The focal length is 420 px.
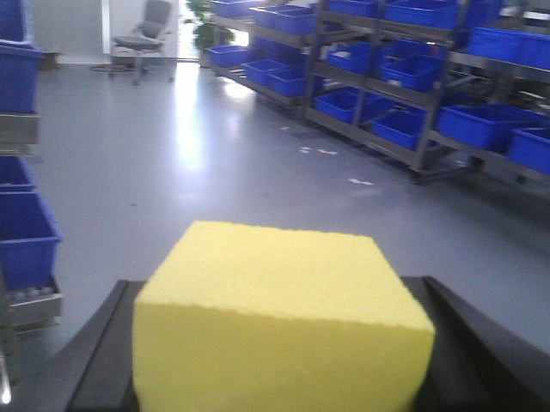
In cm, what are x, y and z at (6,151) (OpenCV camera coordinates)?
(-62.0, -9.0, 98.3)

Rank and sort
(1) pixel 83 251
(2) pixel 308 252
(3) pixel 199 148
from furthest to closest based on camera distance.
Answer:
(3) pixel 199 148
(1) pixel 83 251
(2) pixel 308 252

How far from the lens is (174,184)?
2.49 meters

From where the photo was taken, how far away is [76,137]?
296.1cm

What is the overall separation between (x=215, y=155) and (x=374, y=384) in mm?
2940

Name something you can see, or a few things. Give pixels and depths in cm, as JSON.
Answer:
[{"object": "yellow foam block", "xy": [279, 335], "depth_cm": 7.5}]

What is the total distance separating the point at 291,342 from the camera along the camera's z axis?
76 mm

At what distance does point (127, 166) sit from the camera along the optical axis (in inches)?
103.39

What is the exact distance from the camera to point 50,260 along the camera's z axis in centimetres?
140.6

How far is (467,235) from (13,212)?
6.994 feet

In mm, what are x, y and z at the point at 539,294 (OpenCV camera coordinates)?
(1146, 453, 1829)

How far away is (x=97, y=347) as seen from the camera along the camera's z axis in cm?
8.7

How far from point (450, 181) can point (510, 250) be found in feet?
2.93

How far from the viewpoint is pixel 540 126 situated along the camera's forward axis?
2.56m

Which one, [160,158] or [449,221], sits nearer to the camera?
[449,221]

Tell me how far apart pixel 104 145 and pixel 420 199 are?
83.79 inches

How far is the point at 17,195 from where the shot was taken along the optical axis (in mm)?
1513

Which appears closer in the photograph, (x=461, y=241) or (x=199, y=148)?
(x=461, y=241)
